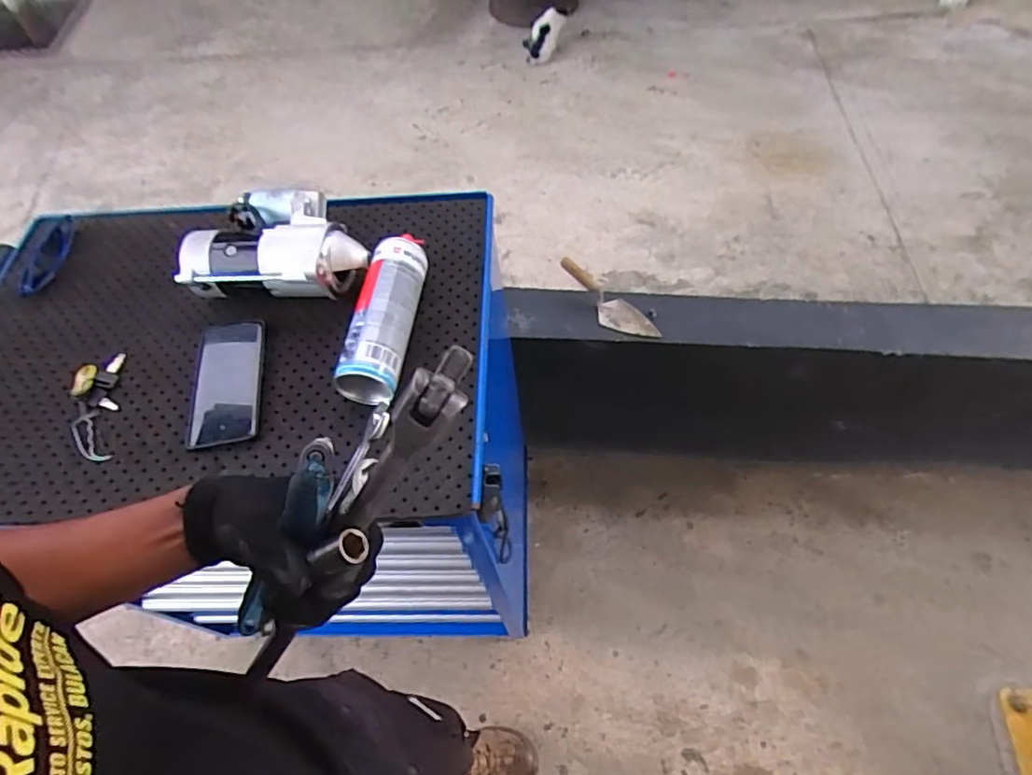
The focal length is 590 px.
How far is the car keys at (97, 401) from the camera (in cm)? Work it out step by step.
Edge pixels: (115, 355), (102, 462)
Actual span ~ 12.6 cm
Span in pixels = sqrt((115 - 102)**2 + (462 - 355)**2) = 108 px
Depth = focal length * actual span / span in pixels = 590 * 12.6 / 108 = 68.8 cm
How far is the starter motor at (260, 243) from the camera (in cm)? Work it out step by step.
Edge pixels: (177, 253), (370, 253)
Actual span ~ 23.5 cm
Span in pixels = 370 - 177 = 193 px
Depth = focal length * actual span / span in pixels = 590 * 23.5 / 193 = 71.8 cm
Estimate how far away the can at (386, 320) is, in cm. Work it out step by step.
Edge pixels: (410, 234), (357, 403)
Actual span ~ 20.2 cm
Span in pixels = sqrt((410 - 357)**2 + (403 - 234)**2) = 177 px
Depth = focal length * actual span / span in pixels = 590 * 20.2 / 177 = 67.3 cm
